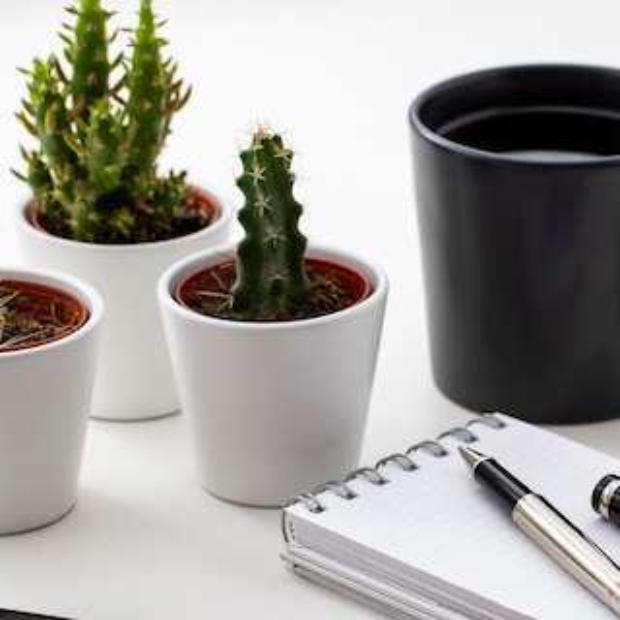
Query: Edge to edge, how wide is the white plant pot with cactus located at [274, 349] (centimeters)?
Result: Roughly 5.4 centimeters.
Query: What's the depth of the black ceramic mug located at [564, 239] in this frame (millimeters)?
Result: Roughly 823 millimeters.
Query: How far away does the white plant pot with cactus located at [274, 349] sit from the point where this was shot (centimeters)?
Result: Roughly 77.4 centimeters.
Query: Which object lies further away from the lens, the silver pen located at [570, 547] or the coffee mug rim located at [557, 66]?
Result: The coffee mug rim.
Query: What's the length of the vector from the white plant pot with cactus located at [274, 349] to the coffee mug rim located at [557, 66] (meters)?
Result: Roughly 0.144 meters.
